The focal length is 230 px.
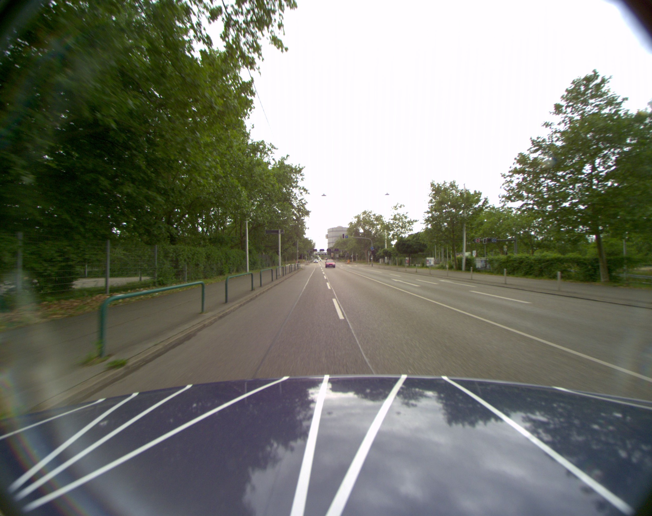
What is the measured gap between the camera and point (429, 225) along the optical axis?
24608 mm

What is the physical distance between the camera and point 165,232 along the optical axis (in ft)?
32.0

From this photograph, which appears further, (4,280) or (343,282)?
(343,282)

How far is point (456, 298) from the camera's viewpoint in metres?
9.52

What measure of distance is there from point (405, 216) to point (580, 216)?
3074 centimetres

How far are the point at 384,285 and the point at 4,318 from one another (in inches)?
555

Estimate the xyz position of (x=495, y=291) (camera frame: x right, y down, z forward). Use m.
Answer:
(8.91, 1.61, 12.14)

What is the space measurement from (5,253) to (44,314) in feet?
5.76

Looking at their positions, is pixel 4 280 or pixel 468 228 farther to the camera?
pixel 468 228

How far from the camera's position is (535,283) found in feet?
46.2

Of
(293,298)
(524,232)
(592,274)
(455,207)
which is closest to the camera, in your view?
(293,298)

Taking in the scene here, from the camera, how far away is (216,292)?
10899 mm

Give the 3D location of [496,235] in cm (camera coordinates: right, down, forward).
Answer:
(3602, -541, 4885)

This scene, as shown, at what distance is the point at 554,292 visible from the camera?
11.0m

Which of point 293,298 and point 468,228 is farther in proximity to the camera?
point 468,228

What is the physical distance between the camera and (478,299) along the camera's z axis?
9.33 meters

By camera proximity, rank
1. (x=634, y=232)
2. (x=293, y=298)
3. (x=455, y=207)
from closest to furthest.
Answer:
(x=293, y=298) < (x=634, y=232) < (x=455, y=207)

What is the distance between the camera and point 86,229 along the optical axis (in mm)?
7314

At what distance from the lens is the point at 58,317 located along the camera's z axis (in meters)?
5.94

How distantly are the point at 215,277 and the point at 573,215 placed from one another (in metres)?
21.7

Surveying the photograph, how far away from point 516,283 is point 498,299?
7161 mm

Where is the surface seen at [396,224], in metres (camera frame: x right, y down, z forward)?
(12.64, -6.49, 41.70)

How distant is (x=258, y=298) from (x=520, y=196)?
16959 millimetres
